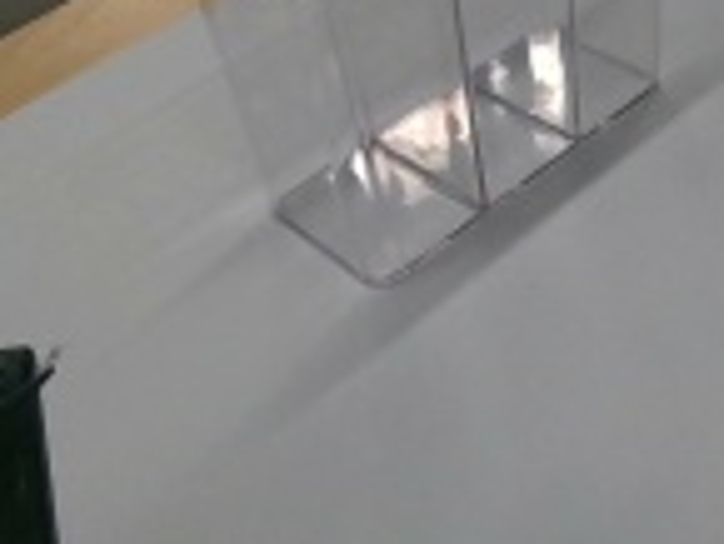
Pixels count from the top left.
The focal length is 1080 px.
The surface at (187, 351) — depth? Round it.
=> 31 cm
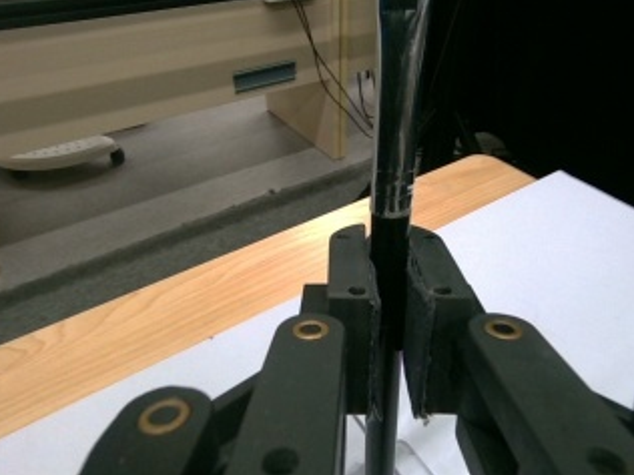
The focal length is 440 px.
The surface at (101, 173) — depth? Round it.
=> 165 cm
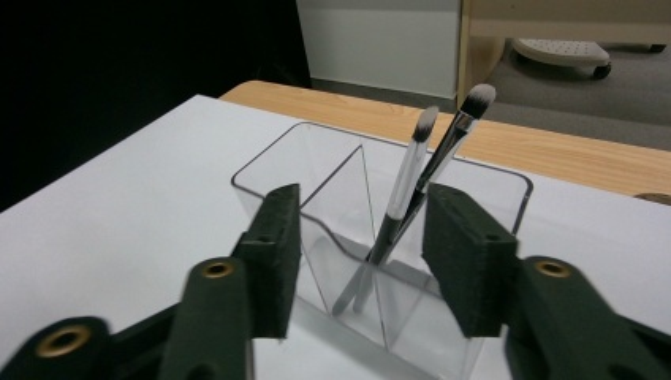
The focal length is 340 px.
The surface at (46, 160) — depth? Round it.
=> 104 cm
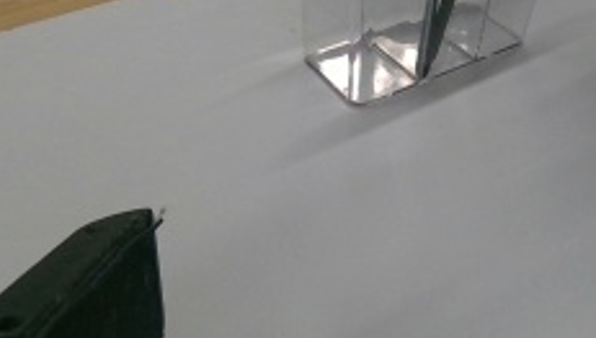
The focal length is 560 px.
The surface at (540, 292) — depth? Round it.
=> 21 cm
